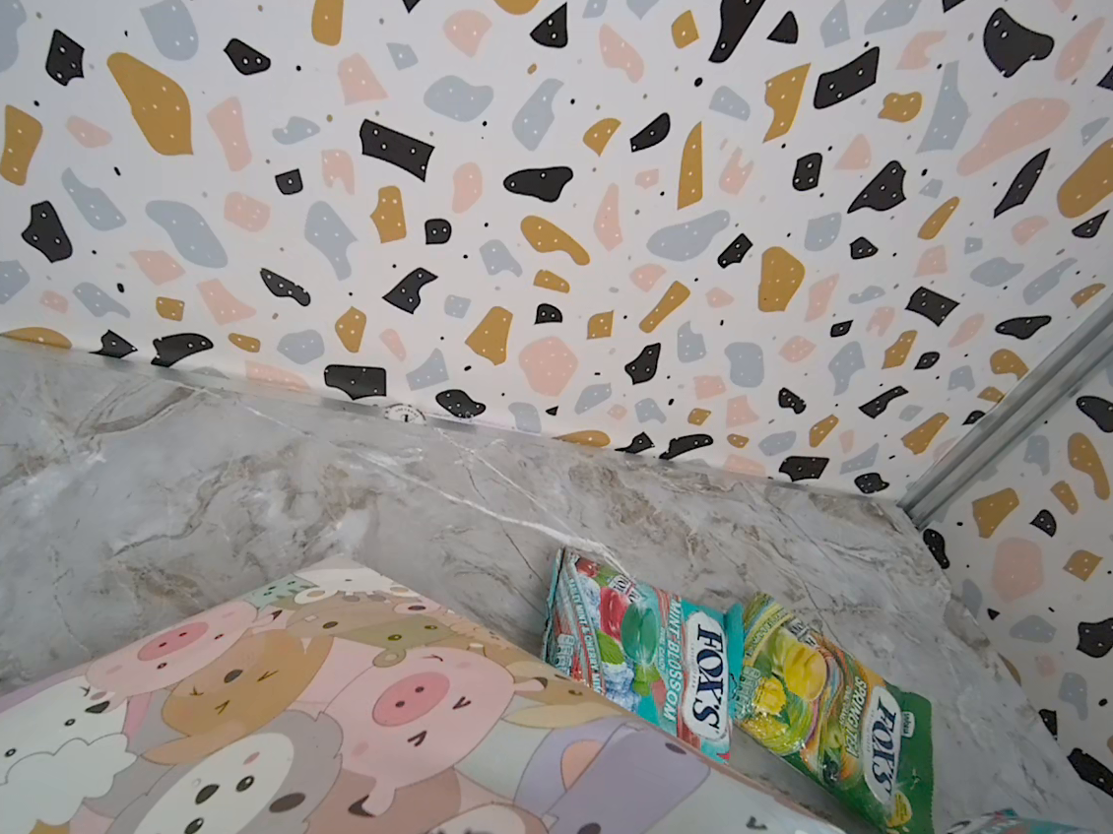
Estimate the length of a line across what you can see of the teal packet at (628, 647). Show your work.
Physical span: about 14.4 cm
Endpoints: (546, 619), (735, 685)
Span in the image = sqrt((735 - 546)^2 + (685 - 619)^2) = 200 px
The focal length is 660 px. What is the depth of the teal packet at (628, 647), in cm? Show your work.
Distance from the camera = focal length * physical span / span in the image = 660 * 14.4 / 200 = 47.5 cm
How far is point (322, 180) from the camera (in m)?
0.48
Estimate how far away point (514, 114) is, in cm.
46.3
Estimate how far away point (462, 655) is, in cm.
23.6
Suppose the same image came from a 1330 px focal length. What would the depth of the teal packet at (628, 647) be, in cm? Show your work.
Distance from the camera = focal length * physical span / span in the image = 1330 * 14.4 / 200 = 95.8 cm
